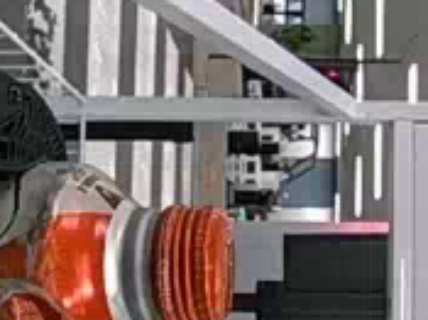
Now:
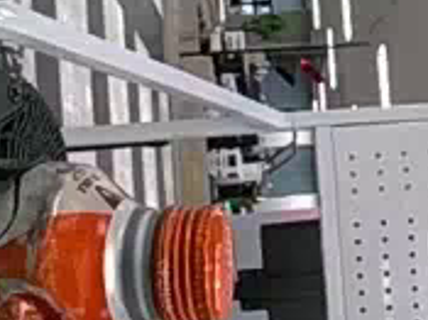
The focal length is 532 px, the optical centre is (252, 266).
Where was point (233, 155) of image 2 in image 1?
[253, 161]
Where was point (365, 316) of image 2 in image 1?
out of view
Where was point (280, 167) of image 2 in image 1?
[297, 178]
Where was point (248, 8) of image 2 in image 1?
[280, 18]
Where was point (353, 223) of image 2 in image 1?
out of view
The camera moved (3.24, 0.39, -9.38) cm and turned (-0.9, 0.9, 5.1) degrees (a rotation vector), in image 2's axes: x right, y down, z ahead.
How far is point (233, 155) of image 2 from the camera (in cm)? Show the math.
In image 1: (253, 161)
Lens distortion: small
With the camera's turn undone = (253, 161) rotated by (0.9, -0.9, -5.1) degrees = (235, 153)
Disparity in x = 235 − 233 = 2 px, too small to triangulate
Estimated depth ≈ 828.2 cm
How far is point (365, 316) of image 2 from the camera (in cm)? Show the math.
In image 1: out of view, so can't triangulate
Estimated depth ≈ 49.5 cm
